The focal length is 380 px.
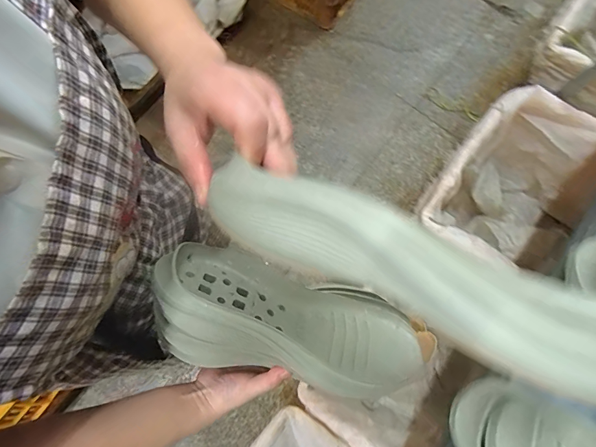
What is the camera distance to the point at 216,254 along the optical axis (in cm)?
38.8

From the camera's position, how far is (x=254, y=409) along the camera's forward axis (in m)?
1.240

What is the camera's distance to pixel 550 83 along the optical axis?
1105 mm

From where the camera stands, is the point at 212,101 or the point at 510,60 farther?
the point at 510,60

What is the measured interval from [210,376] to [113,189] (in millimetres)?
284

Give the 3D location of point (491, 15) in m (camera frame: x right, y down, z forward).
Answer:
(0.871, -0.936, 1.701)

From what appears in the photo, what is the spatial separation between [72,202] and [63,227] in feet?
0.051

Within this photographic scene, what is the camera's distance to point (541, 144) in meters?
1.034

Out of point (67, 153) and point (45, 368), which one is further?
point (45, 368)

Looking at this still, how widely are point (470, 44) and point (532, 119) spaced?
2.714 ft

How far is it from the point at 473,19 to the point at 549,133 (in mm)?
959

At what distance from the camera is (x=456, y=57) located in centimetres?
161.3

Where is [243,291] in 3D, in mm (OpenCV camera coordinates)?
(-55, 68, 380)

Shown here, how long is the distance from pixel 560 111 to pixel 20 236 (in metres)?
1.150

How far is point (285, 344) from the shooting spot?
1.125ft

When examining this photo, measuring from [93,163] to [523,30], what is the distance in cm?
191.5

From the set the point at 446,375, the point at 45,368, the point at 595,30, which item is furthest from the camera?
the point at 595,30

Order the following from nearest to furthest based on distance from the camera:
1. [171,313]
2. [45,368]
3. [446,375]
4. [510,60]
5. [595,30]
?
[45,368] → [171,313] → [446,375] → [595,30] → [510,60]

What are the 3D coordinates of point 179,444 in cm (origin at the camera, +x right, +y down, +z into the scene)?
(-38.1, 71.3, 121.6)

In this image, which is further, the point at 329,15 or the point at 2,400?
the point at 329,15

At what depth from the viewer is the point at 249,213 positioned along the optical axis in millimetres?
211

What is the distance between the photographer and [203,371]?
455 millimetres

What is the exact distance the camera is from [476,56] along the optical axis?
1629 millimetres
